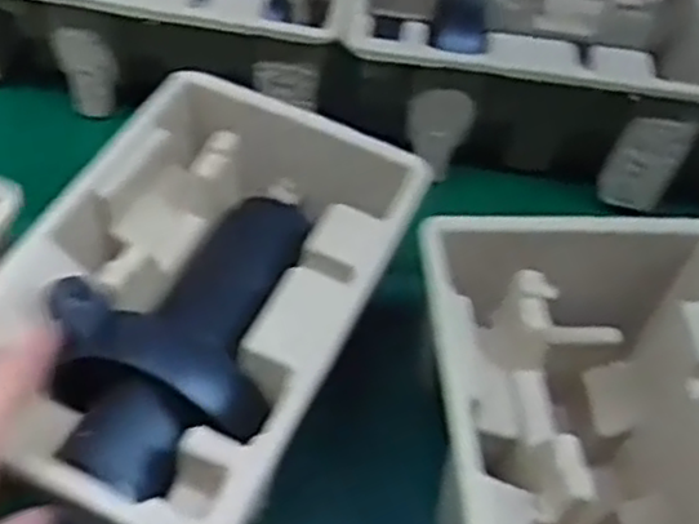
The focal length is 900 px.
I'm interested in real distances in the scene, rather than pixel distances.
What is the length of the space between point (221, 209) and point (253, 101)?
0.06 metres

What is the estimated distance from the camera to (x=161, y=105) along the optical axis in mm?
458

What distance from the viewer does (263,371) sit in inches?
14.56

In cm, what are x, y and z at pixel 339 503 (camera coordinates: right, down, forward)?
(-0.5, 11.4, 43.1)

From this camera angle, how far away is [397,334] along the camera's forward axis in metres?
0.44

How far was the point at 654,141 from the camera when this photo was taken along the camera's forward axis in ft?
1.80

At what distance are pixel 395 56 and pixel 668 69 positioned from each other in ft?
0.63

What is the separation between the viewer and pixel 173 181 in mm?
454

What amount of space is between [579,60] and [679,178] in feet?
0.36

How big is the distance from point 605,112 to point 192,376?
289mm

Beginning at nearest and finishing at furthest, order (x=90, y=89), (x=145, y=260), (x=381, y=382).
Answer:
(x=145, y=260) < (x=381, y=382) < (x=90, y=89)

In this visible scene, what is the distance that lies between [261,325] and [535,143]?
0.27 m

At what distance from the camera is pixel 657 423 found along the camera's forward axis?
427mm

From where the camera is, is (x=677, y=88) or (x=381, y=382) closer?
(x=381, y=382)

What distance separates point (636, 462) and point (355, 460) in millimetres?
137

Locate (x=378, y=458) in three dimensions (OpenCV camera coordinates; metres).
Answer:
(0.014, 0.093, 0.434)

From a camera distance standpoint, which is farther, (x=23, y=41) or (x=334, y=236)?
(x=23, y=41)

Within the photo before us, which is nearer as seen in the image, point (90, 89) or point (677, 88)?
point (677, 88)

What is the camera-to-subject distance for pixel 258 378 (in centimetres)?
37.3

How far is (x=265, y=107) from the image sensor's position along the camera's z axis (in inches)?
18.43

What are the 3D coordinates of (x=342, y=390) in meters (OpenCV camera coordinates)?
(-0.004, 0.063, 0.446)

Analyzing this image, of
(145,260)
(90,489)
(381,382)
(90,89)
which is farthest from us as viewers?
(90,89)

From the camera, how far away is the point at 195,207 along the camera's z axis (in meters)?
0.45
